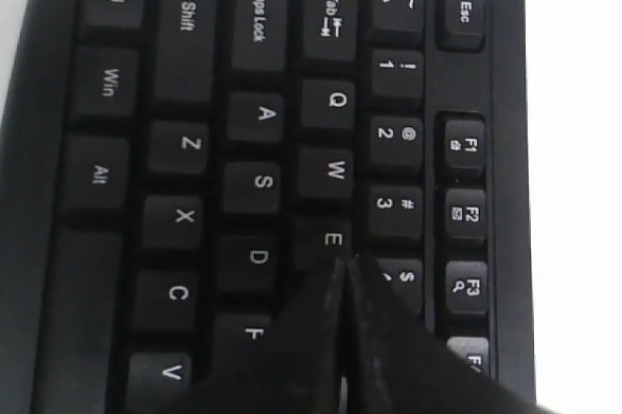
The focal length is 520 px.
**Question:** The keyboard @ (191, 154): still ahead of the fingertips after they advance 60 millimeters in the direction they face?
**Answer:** No

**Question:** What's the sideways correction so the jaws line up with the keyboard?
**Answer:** Left: 39 millimeters

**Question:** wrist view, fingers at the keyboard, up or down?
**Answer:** Up

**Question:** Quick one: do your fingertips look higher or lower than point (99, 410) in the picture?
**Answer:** Higher

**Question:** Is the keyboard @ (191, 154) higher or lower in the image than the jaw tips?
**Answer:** Higher

